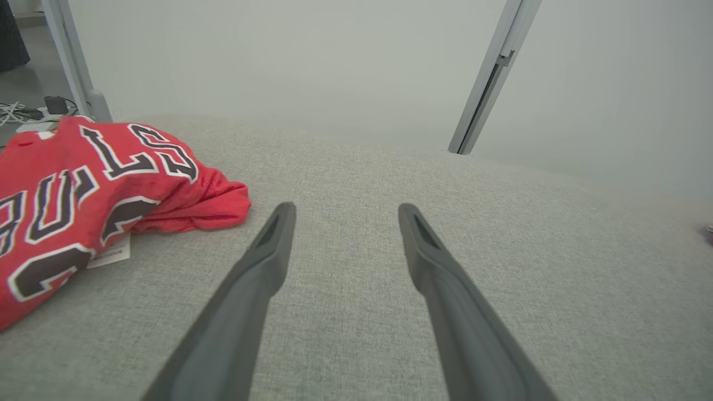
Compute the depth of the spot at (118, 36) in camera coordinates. Approximately 62.6 centimetres
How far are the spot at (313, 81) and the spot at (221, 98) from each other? Approximately 24.7 centimetres
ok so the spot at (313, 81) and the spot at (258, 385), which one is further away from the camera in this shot The spot at (313, 81)
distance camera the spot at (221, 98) Approximately 70.1 centimetres
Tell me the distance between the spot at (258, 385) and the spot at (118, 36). Approximately 85.3 centimetres
